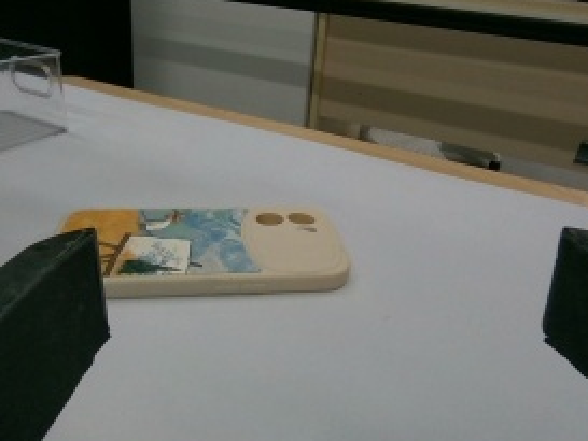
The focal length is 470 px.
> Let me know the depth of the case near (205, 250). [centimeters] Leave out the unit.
26.0
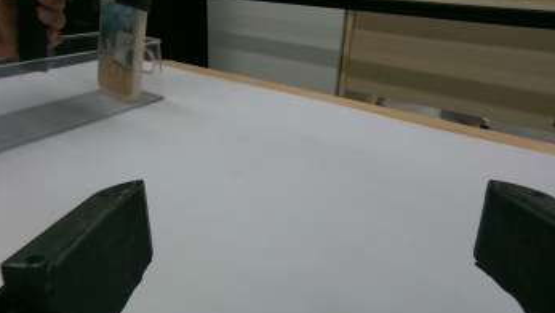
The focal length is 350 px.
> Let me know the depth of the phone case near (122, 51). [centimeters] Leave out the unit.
40.4
